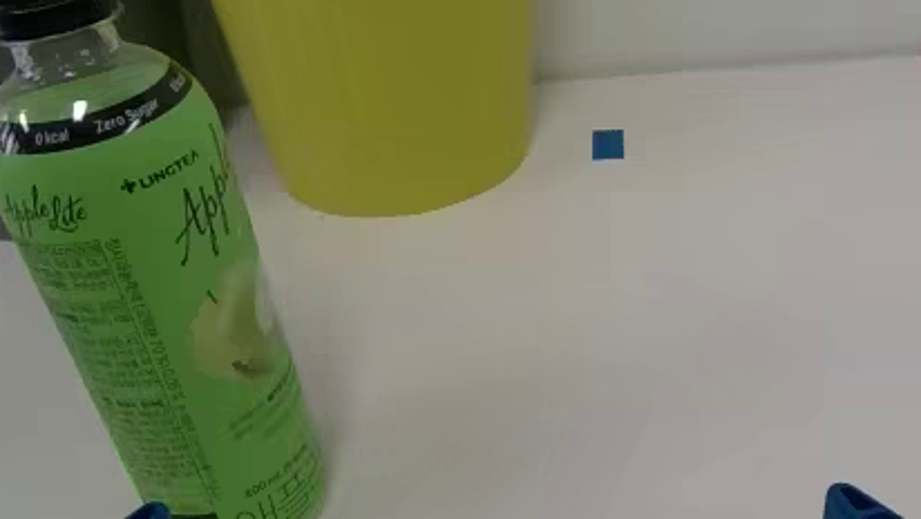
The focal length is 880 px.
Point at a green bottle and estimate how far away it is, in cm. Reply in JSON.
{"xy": [159, 296], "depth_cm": 23.8}
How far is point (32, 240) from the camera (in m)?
0.227
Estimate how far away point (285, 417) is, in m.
0.289
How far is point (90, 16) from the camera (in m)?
0.215
